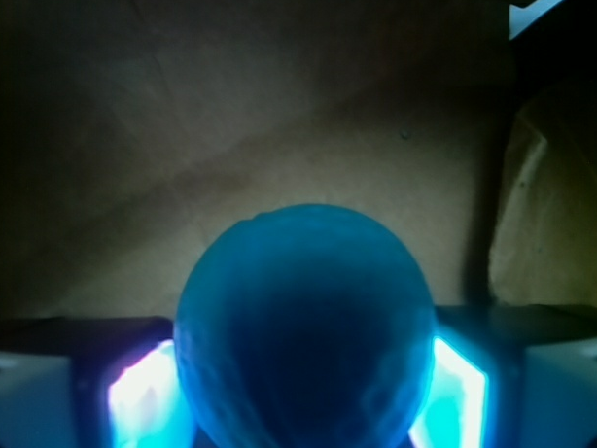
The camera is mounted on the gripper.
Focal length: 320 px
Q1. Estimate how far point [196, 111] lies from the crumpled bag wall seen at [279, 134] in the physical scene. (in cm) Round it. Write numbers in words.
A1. Two centimetres.

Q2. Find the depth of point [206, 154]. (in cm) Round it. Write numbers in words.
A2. Six centimetres.

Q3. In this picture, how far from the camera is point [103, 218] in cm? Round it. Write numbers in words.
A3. Six centimetres.

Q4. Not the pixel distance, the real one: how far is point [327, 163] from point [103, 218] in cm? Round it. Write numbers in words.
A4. Five centimetres.

